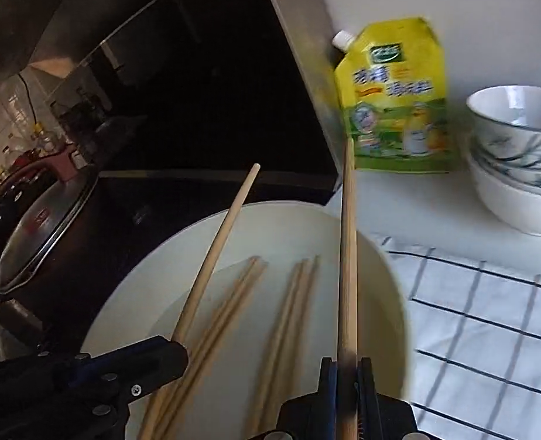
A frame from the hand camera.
Estimate the camera's range to point 61,317. (in inches) No need to be exact. Number only.
14
Estimate the camera's range to point 493,412. (in inches) No need to be exact. Number only.
7
Estimate the camera's range to point 423,210. (in inches) No need to be exact. Number only.
14
Estimate the camera's range to point 294,378. (in inches) No need to be exact. Number only.
9
Estimate the camera's range to point 65,245. (in inches) No need to be exact. Number only.
13
Estimate the camera's range to point 217,343. (in inches) No need to be exact. Number only.
11
